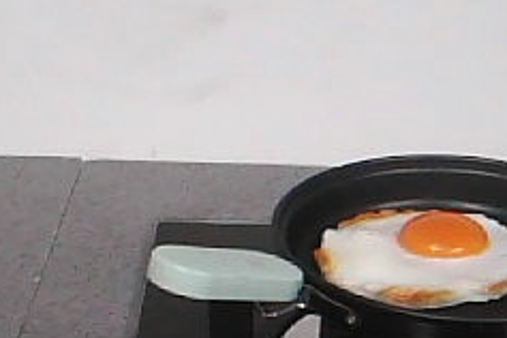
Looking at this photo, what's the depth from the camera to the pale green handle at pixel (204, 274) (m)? 0.370
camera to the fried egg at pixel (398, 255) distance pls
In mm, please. 472
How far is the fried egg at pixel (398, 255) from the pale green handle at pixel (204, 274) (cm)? 12.9
